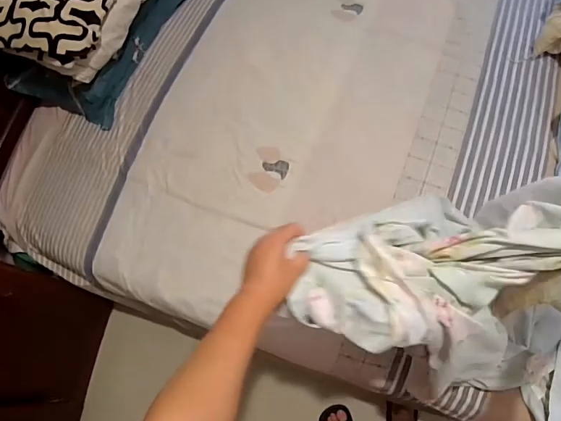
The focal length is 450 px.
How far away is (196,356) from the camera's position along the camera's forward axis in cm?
47.2

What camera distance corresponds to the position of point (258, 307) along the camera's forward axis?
21.23 inches

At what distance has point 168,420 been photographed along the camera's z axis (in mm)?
401

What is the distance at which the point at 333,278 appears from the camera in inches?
23.33

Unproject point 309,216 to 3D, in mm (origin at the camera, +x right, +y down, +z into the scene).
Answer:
(73, 14, 1105)

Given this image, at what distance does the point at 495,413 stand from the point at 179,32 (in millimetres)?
1465

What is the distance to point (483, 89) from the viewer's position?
1139mm

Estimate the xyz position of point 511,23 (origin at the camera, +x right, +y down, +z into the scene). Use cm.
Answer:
(71.6, -63.8, 122.4)

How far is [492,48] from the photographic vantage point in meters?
1.190

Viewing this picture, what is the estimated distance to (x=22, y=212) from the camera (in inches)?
51.48

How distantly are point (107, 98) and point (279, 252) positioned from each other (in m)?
1.023

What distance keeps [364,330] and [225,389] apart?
206mm

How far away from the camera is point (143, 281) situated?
1.146 m

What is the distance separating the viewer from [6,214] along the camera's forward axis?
1338mm

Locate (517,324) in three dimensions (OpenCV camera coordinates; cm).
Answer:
(50.5, 24.2, 83.6)
